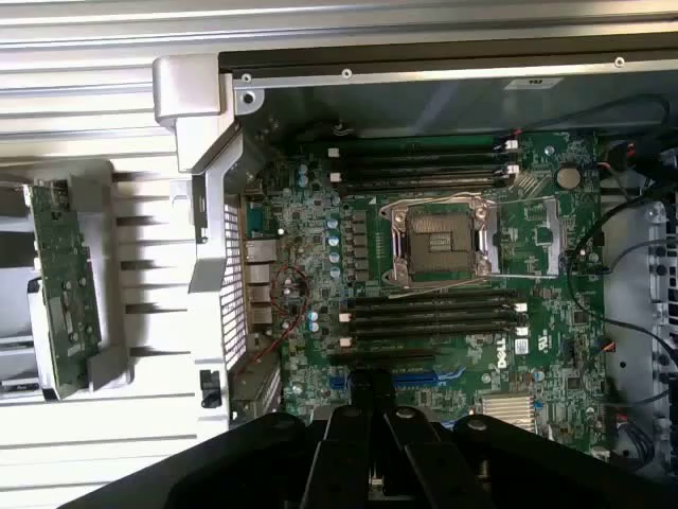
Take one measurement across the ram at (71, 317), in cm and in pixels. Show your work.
Real span ≈ 15.8 cm
Endpoints: (55, 187), (81, 388)
Span in pixels = √((81 - 55)² + (388 - 187)²) = 203 px
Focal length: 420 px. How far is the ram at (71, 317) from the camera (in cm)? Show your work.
Distance from the camera = focal length × real span / span in pixels = 420 × 15.8 / 203 = 32.7 cm
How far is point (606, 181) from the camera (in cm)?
35.6
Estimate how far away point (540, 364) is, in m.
0.362
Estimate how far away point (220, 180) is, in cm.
22.4
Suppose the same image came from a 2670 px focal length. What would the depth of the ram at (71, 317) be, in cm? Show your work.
Distance from the camera = focal length × real span / span in pixels = 2670 × 15.8 / 203 = 207.8 cm
